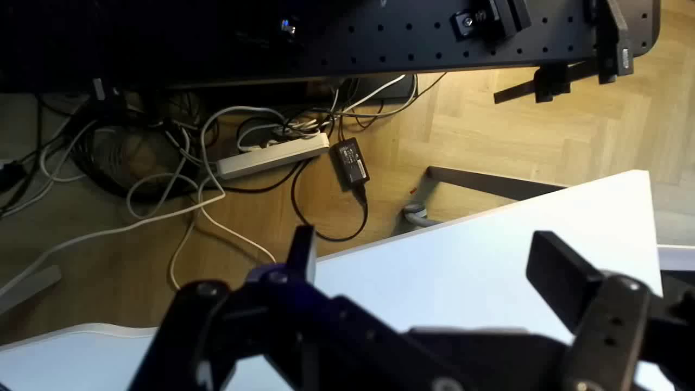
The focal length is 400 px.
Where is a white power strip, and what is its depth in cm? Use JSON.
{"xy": [297, 150], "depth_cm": 109.9}
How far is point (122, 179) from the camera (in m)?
1.116
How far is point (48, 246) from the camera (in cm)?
111.8
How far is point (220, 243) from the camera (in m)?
1.171
